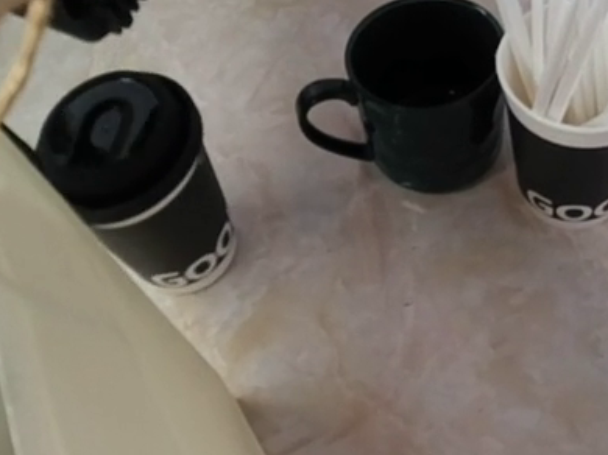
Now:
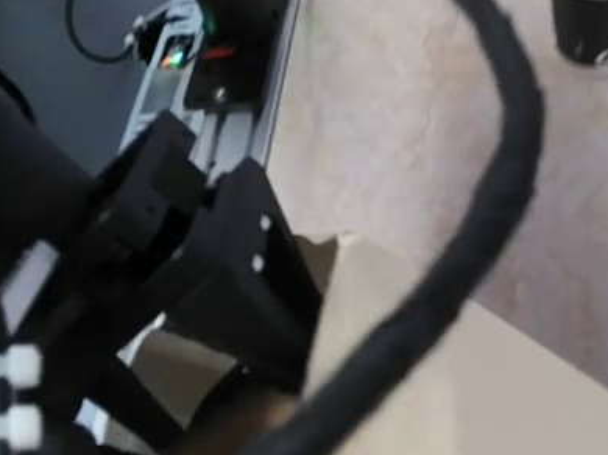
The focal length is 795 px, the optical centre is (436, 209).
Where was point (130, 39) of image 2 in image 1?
out of view
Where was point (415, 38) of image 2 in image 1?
out of view
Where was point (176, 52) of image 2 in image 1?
out of view
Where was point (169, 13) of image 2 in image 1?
out of view
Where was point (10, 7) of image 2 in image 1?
out of view
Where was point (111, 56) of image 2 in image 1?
out of view
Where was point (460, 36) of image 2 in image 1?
out of view
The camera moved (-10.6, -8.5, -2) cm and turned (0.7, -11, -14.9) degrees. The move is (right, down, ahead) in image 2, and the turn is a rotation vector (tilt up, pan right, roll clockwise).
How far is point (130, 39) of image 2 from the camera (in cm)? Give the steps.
Same point in image 1: out of view, so can't triangulate
Depth by eye ~ 70.3 cm
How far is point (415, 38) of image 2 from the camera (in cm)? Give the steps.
Same point in image 1: out of view, so can't triangulate
Depth by eye ~ 68.2 cm
